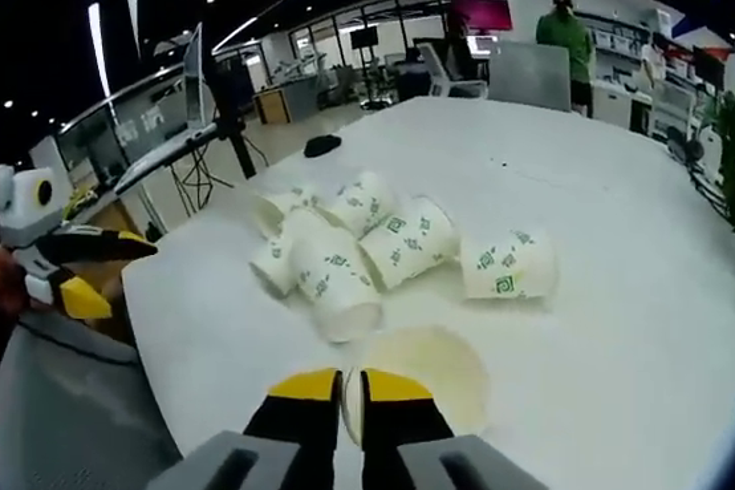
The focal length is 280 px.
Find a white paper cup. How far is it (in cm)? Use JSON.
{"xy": [333, 275], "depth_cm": 22.4}
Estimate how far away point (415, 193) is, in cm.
41.7
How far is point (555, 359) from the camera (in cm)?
16.7
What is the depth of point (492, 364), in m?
0.185
